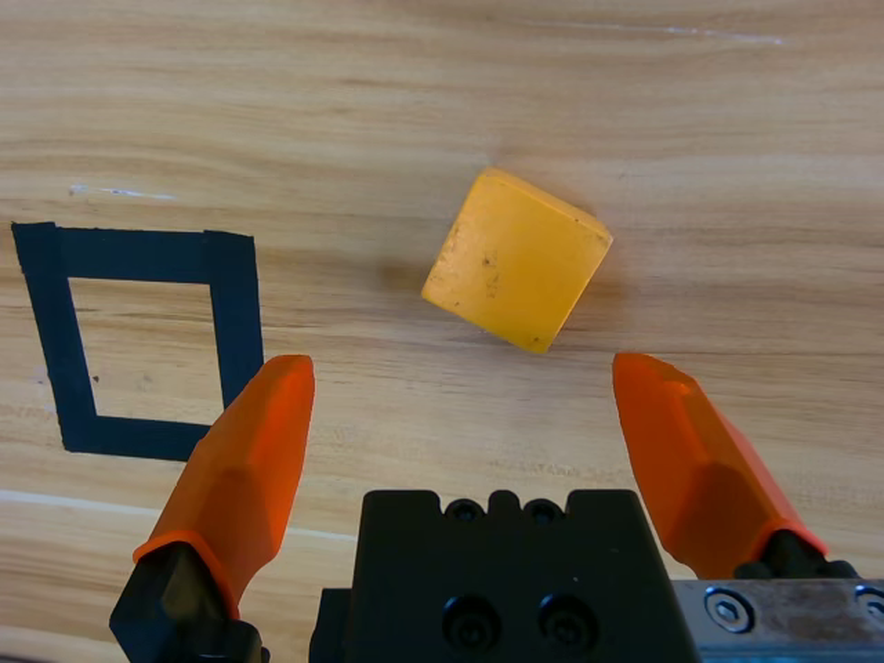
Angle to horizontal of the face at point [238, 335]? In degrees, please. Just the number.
0
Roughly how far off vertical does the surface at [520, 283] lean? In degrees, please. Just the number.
90
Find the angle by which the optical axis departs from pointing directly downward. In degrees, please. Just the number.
20
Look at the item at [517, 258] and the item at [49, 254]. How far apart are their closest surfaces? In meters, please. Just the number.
0.076
